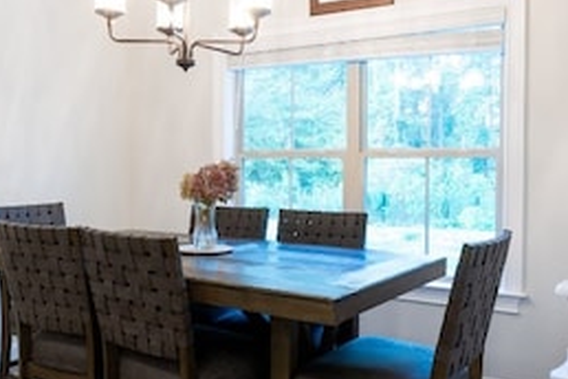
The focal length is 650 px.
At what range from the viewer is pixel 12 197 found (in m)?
3.94

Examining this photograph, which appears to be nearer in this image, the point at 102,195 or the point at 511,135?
the point at 511,135

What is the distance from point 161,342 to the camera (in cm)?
206

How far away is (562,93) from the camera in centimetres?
318

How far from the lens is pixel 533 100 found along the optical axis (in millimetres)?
3260

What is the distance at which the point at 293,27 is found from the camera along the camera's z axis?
156 inches

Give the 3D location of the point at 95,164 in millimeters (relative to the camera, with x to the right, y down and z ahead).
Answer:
(-1330, -180, 4493)

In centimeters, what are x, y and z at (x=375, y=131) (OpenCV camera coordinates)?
(53, -35, 385)

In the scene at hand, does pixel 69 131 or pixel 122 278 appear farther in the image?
pixel 69 131

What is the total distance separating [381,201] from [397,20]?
103 cm

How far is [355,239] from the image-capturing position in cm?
309

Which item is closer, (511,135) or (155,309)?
(155,309)

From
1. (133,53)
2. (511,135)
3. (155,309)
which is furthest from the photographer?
(133,53)

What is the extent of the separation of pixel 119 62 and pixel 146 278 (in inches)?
118

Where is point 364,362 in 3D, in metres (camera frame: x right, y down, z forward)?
(0.26, 0.56, 2.13)

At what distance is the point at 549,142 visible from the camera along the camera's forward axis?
3.23 metres

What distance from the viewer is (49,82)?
13.6 ft

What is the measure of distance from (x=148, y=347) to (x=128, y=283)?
0.22m

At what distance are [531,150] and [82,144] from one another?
2.84 m

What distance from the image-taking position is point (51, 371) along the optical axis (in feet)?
7.91

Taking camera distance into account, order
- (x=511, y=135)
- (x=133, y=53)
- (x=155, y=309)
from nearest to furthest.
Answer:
1. (x=155, y=309)
2. (x=511, y=135)
3. (x=133, y=53)

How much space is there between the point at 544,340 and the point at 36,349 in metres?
2.38

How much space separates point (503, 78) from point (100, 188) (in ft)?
9.01
